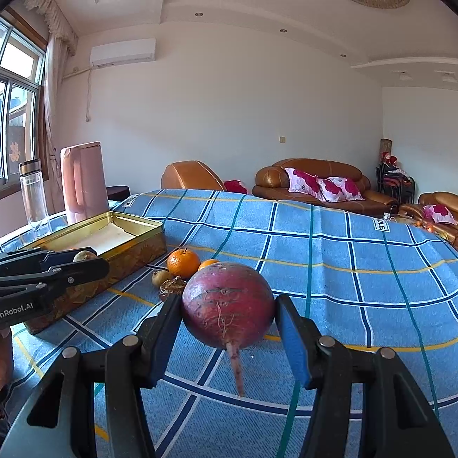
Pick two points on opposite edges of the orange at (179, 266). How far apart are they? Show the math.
Real size ≈ 4.3 cm
Edge pixels: (172, 274), (194, 252)
Size in the image = √((194 - 172)² + (274 - 252)²) = 31 px
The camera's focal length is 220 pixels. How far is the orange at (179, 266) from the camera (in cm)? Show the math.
Depth = focal length × real size / size in the image = 220 × 4.3 / 31 = 30.5 cm
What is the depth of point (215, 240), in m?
0.40
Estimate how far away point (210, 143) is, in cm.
245.3
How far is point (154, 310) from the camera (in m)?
0.24
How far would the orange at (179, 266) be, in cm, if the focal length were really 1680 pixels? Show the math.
Depth = focal length × real size / size in the image = 1680 × 4.3 / 31 = 233.0 cm
